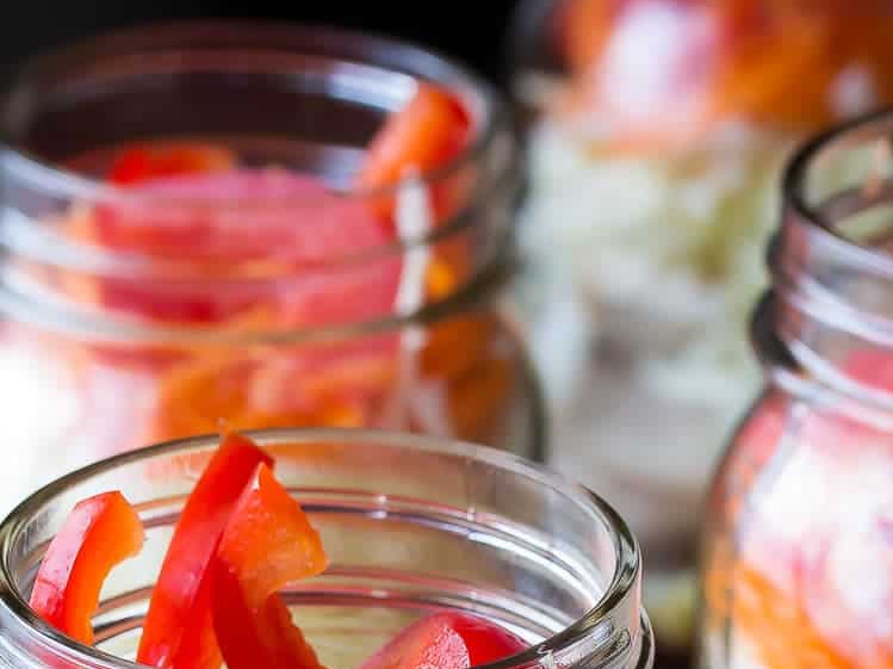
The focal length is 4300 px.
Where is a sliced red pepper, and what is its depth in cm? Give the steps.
Pixel: (193, 564)
Edge pixels: (165, 667), (236, 433)
Size in the image = √((236 − 165)² + (667 − 433)²) = 245 px
Real size ≈ 2.5 cm
Depth = focal length × real size / size in the image = 4300 × 2.5 / 245 = 43.9 cm
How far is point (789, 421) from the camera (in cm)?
55.5
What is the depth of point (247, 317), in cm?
57.1
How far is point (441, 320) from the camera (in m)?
0.59
